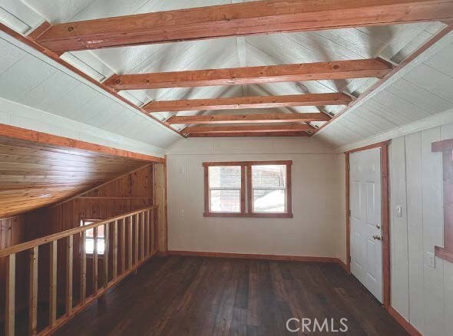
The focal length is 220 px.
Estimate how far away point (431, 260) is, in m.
1.985
